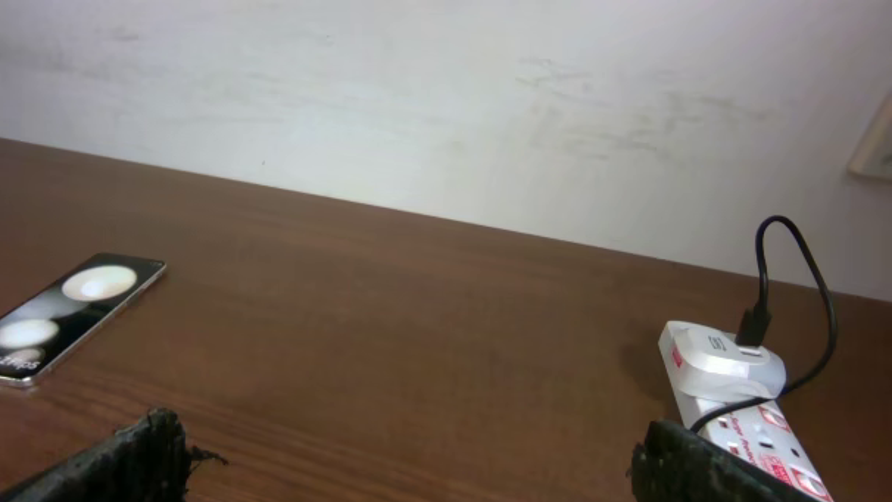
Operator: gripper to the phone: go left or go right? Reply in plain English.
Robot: The phone? left.
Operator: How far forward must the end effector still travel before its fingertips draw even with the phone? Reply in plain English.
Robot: I'd say 20.5 cm.
